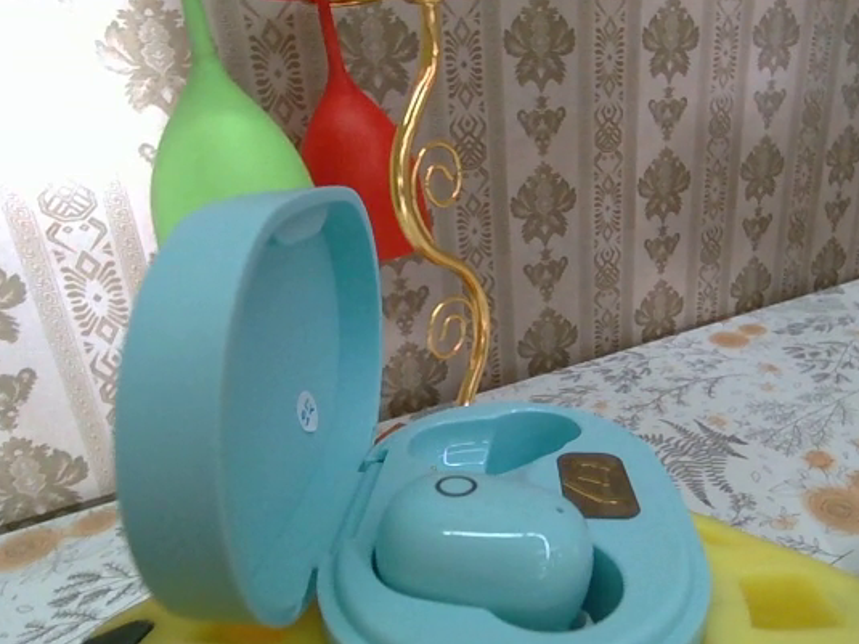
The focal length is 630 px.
So how far away from us is the turquoise charging case at 256,480 in this picture, in m? Answer in JSON. Answer: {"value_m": 0.064}
What's the range from the camera to the seated earbud at 498,545, in m? Answer in JSON. Answer: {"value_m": 0.056}
Need the seated earbud at 498,545's length. Measure in m. Answer in JSON. Answer: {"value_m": 0.021}
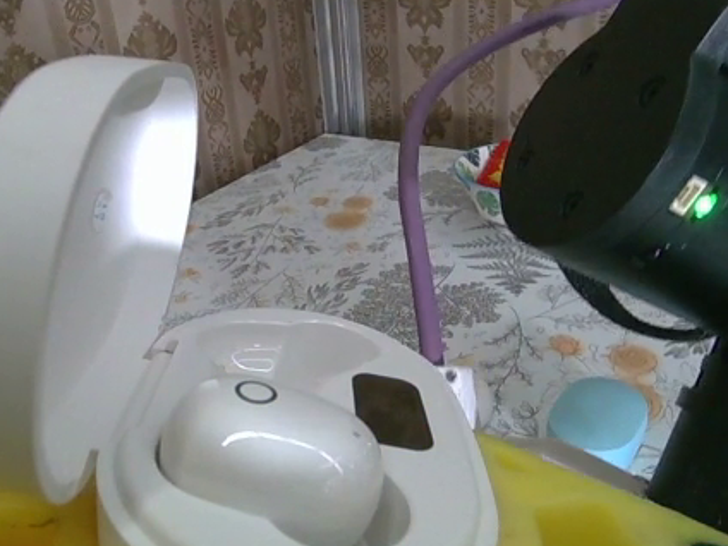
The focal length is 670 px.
So how far away from us is the earbud at 256,447 in this picture, in m? Answer in JSON. Answer: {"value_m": 0.058}
What's the range from the camera to the lid at 59,272, in m? Answer in JSON. Answer: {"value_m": 0.045}
Need the earbud at 256,447's length. Measure in m. Answer in JSON. Answer: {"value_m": 0.020}
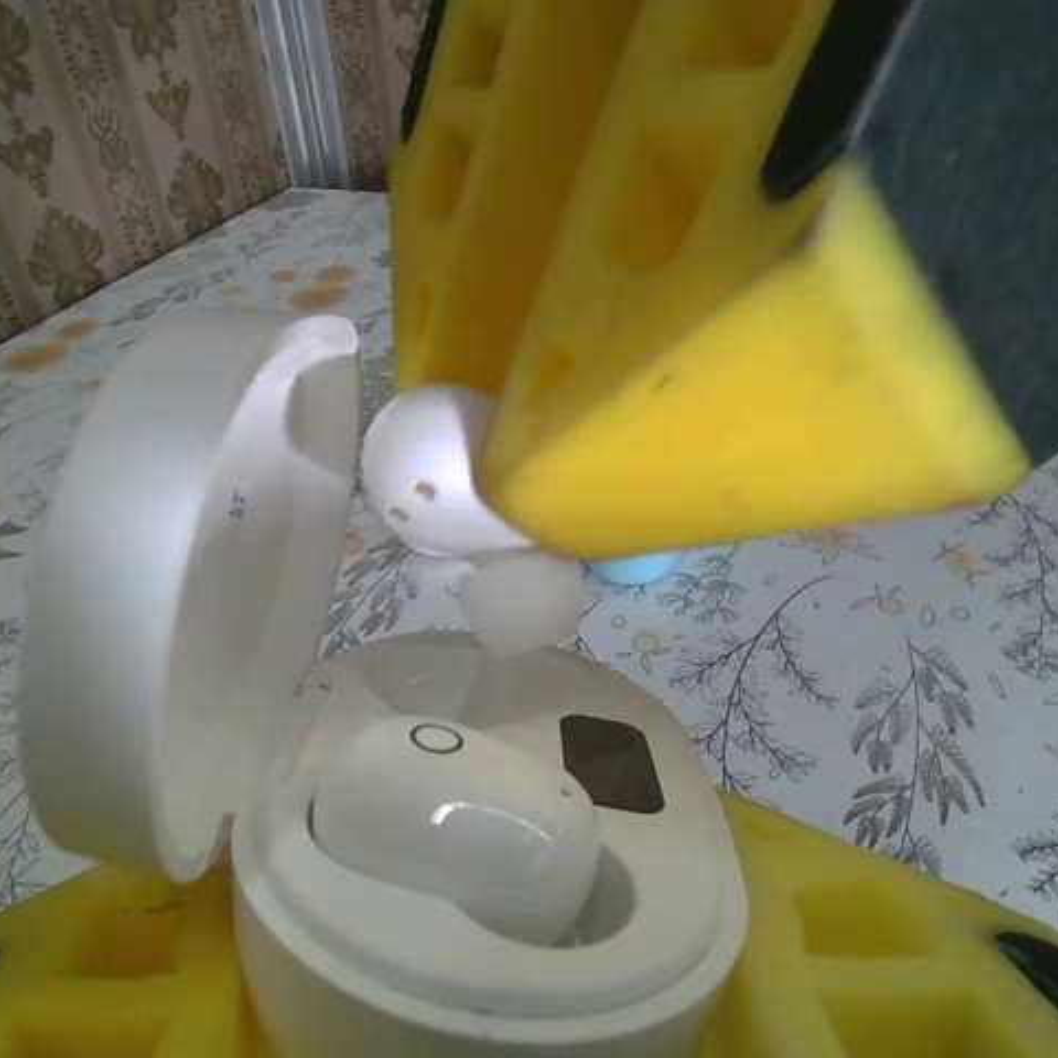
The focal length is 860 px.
So how far away from us is the charging case at 128,660 in this picture, in m? Answer in JSON. Answer: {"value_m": 0.044}
What's the range from the camera to the lid at 184,574, in m? Answer in JSON. Answer: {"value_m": 0.044}
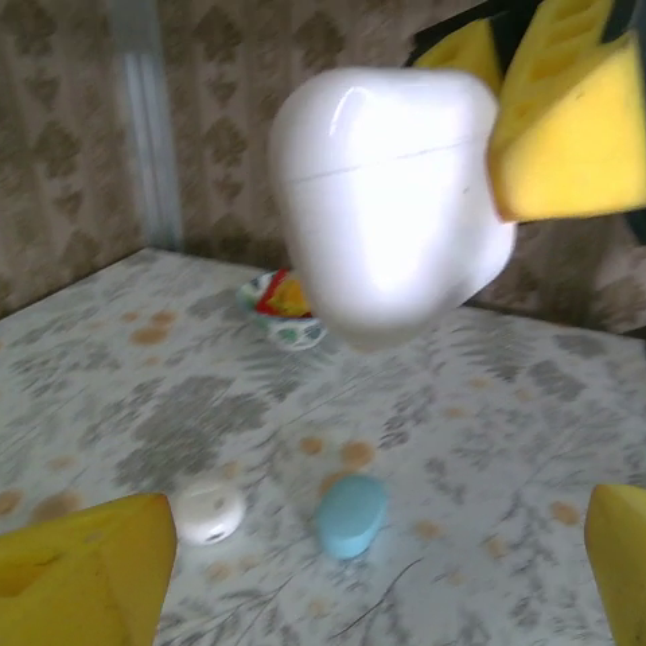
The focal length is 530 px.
So how far away from us is the smaller white case at 207,508 in this picture, in m? Answer in JSON. Answer: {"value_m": 0.347}
What's the range from the camera to the pale blue pebble-shaped case at 351,512, in m? Answer in JSON. Answer: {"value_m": 0.345}
